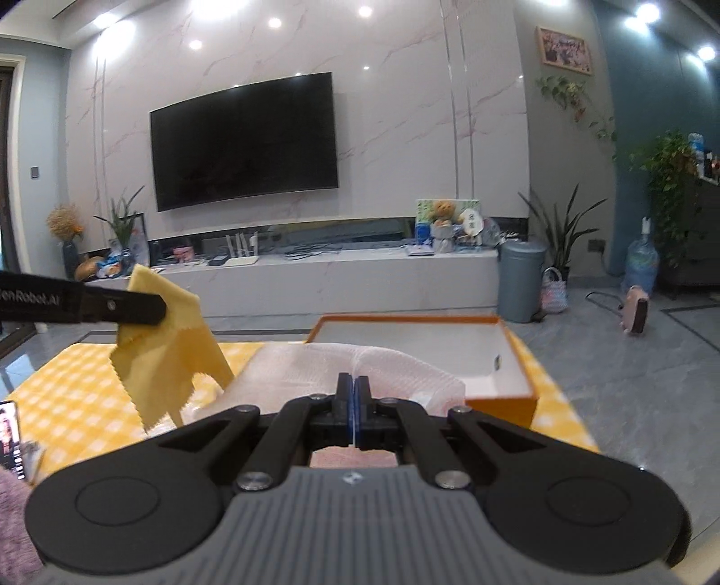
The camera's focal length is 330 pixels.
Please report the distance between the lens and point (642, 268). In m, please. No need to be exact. I'd estimate 1.65 m.
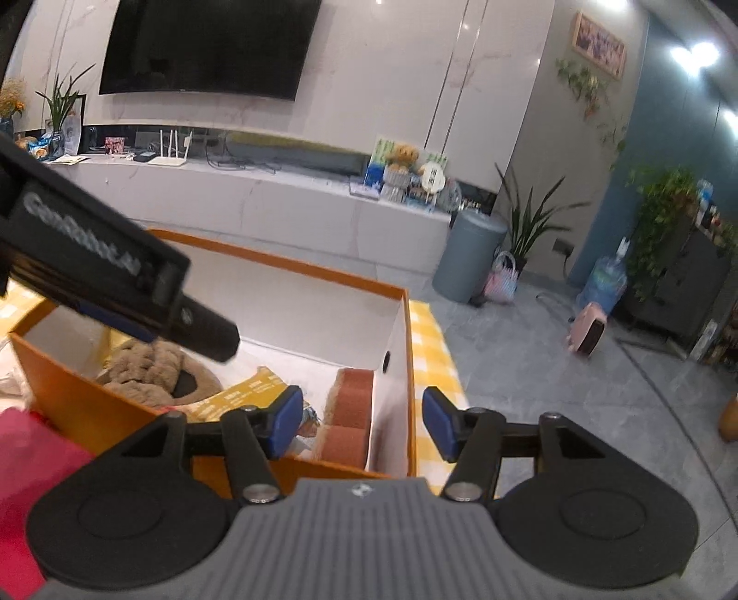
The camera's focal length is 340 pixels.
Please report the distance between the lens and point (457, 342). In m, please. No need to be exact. I'd estimate 1.26 m.
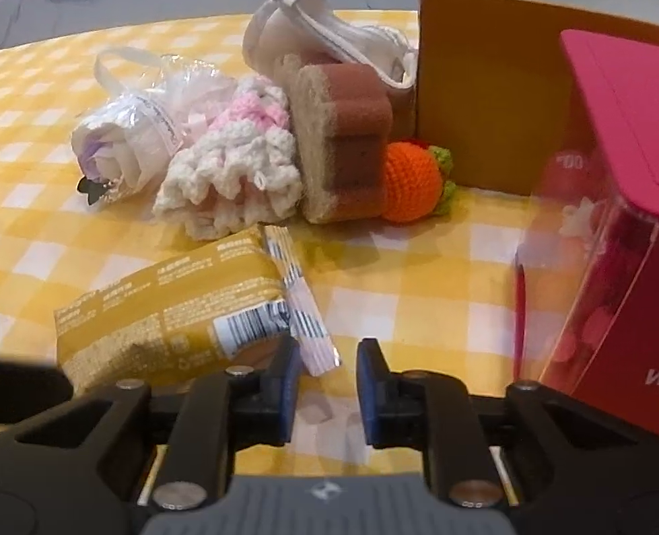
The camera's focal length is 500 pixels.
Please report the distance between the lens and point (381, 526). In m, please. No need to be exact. I'd estimate 0.05 m.
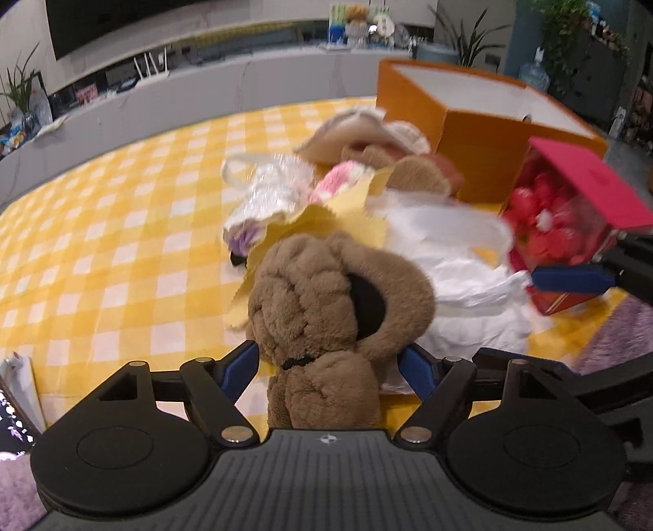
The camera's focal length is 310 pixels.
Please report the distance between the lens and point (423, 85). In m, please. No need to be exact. I'd estimate 0.39 m.
